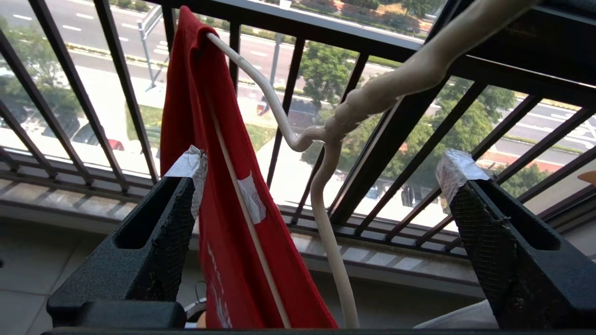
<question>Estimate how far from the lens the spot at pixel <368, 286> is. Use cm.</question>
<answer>133.0 cm</answer>
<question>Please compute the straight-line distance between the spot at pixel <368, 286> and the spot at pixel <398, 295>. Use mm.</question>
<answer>141 mm</answer>
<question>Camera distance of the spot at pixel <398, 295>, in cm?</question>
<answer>133.5 cm</answer>
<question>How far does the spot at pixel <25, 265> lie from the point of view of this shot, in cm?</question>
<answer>117.1 cm</answer>
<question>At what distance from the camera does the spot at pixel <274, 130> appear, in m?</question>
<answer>0.829 m</answer>
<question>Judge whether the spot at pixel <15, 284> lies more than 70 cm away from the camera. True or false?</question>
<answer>True</answer>
